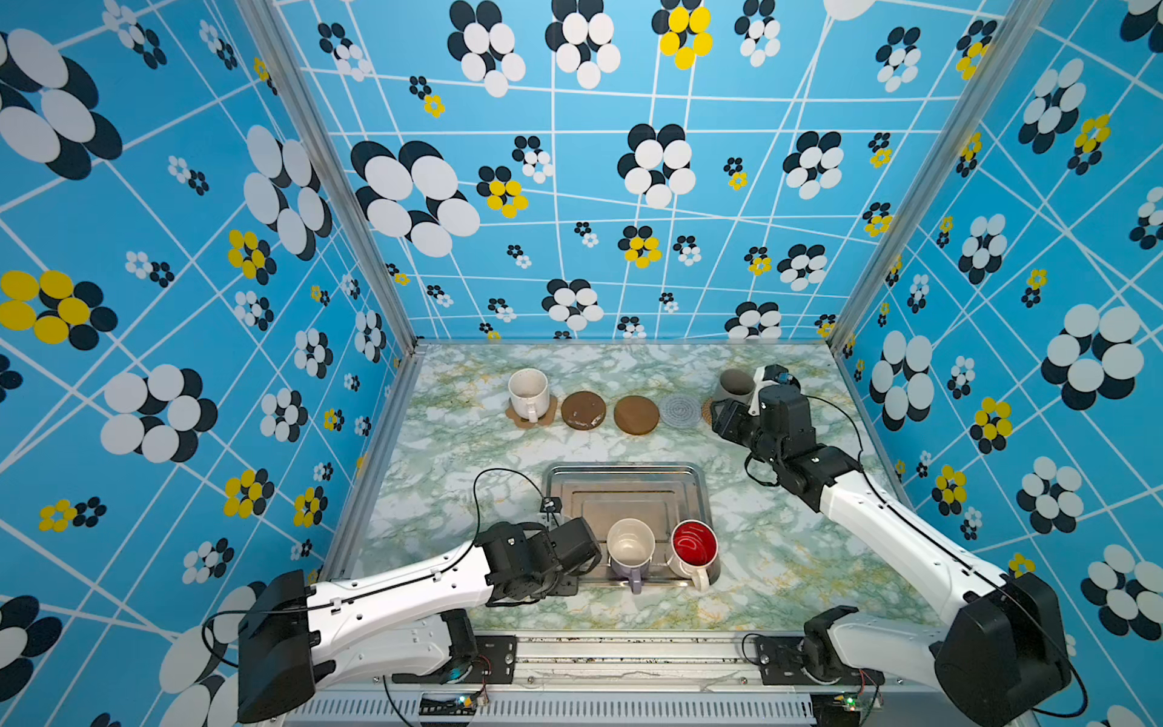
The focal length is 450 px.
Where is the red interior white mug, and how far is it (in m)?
(695, 543), 0.860 m
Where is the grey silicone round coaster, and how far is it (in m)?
(679, 411), 1.076 m
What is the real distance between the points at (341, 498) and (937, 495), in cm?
126.5
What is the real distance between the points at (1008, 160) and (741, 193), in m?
0.431
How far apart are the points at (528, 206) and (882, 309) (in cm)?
87.4
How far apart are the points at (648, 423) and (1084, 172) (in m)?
0.811
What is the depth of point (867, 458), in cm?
99.7
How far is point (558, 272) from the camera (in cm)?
111.3
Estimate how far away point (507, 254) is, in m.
1.067
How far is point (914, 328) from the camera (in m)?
0.967
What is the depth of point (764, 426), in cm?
65.4
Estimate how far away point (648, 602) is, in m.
0.821
